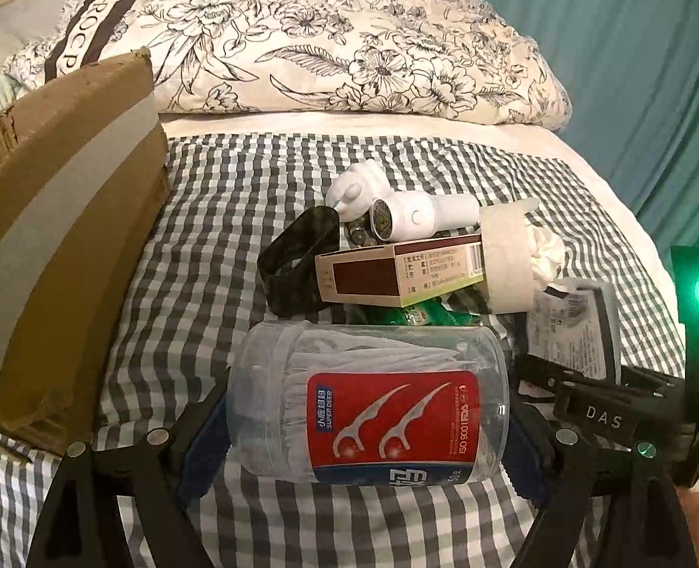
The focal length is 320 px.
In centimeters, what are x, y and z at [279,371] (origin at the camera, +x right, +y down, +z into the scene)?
(-2.0, 2.5, 8.9)

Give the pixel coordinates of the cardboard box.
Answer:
[53, 221]

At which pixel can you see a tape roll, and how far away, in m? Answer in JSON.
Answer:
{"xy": [509, 263], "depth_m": 0.181}

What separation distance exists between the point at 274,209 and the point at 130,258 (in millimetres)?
136

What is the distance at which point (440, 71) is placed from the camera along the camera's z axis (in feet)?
1.37

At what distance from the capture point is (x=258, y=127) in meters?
0.39

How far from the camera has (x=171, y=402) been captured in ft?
0.53

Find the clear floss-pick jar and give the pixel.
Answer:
(374,402)

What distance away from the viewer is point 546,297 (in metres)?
0.18

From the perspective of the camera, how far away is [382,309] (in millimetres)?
191

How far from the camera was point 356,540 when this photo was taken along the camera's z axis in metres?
0.12

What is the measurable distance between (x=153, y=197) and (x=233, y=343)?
0.510 ft

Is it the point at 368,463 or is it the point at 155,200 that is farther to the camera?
the point at 155,200

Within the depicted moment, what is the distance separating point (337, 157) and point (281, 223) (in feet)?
0.43

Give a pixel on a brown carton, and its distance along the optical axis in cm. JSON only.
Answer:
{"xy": [400, 268], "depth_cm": 14.8}

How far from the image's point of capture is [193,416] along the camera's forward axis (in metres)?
0.08

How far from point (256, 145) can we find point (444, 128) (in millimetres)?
297

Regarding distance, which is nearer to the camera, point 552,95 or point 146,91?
point 146,91

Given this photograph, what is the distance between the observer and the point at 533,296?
0.18 m

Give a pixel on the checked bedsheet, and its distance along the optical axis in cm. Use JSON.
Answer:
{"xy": [218, 200], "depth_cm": 27.9}

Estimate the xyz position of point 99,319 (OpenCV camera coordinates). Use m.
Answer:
(-0.156, 0.022, 0.154)

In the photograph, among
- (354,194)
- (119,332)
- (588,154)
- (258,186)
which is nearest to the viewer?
(119,332)
